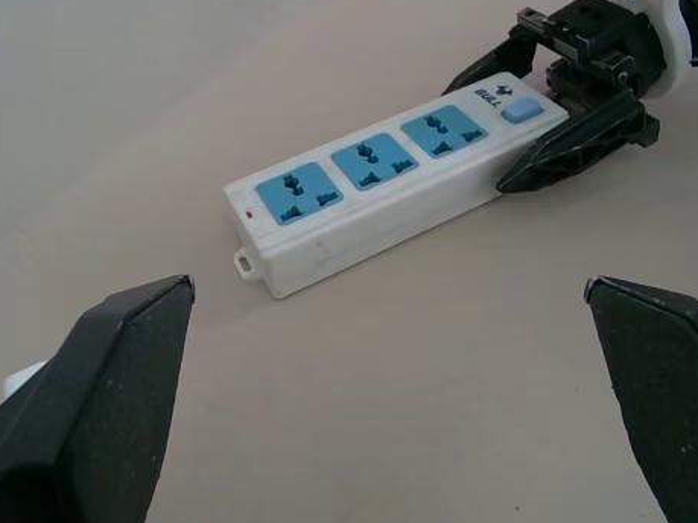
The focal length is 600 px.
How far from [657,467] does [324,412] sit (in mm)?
167

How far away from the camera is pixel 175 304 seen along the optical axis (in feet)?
0.31

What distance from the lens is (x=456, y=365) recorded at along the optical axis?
24.8 centimetres

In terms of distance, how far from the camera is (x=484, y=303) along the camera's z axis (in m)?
0.27

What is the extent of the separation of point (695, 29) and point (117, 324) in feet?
1.07

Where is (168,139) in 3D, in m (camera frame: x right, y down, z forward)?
(-0.112, -0.076, 0.366)

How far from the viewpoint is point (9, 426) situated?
0.06 metres

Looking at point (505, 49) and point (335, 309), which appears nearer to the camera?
point (335, 309)

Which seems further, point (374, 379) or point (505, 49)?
point (505, 49)

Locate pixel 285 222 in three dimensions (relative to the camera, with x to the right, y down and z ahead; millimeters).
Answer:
(-29, -17, 268)

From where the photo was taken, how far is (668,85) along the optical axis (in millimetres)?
298

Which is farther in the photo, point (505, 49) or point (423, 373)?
point (505, 49)

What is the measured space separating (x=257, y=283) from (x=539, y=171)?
0.14m

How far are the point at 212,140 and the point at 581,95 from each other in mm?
208

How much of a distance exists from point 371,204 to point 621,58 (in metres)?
0.14

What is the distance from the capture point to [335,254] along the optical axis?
0.28 m

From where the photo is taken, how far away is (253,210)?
0.905 feet

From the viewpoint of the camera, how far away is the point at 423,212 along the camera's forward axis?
0.943 feet

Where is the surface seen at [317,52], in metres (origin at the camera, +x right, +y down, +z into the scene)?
(-0.022, -0.145, 0.411)

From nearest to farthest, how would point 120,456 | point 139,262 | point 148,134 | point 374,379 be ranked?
point 120,456
point 374,379
point 139,262
point 148,134

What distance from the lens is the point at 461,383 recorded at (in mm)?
242

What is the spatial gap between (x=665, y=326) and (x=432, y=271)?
0.654 feet

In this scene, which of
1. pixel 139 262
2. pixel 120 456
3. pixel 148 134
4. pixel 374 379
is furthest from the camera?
pixel 148 134
